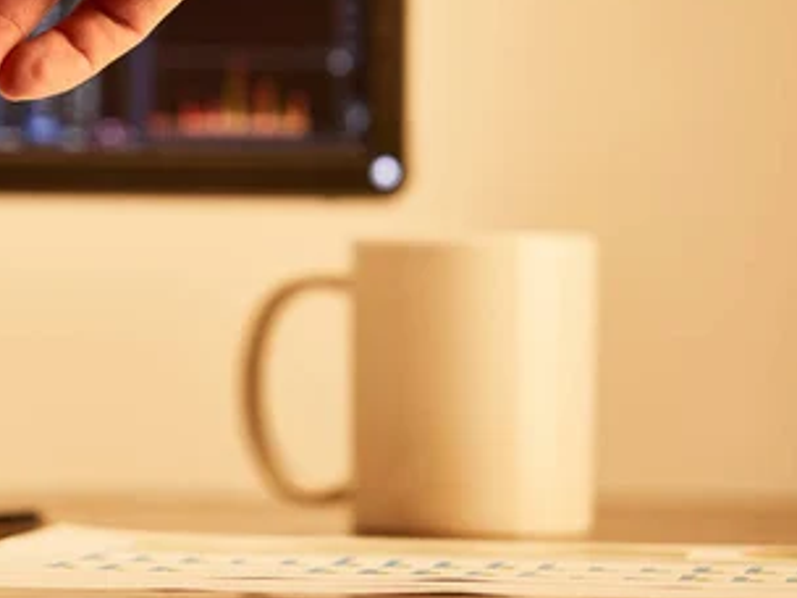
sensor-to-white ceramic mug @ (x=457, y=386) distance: 0.945 m
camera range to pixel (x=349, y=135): 1.128 m
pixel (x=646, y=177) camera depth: 1.145 m
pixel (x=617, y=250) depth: 1.142 m
